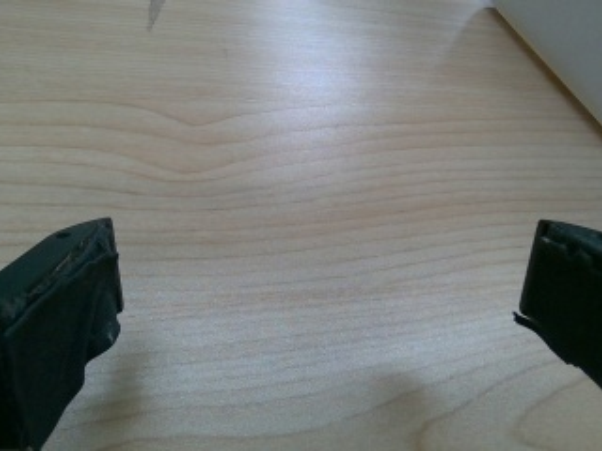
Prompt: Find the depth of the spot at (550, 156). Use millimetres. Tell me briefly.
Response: That's 188mm.

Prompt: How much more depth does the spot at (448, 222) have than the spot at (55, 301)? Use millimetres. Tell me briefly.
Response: The gap is 91mm.

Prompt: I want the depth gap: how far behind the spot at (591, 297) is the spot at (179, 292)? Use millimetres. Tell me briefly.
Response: Looks like 41mm.

